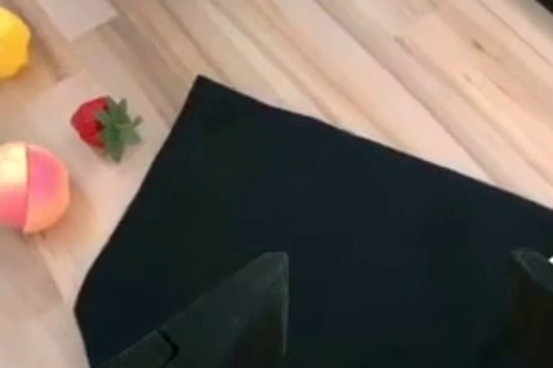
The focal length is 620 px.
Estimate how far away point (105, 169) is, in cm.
40.2
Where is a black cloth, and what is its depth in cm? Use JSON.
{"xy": [398, 232], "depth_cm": 38.5}
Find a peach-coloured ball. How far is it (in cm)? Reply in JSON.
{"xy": [21, 177], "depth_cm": 34.9}
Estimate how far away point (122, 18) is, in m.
0.454
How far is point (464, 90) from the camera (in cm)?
43.4
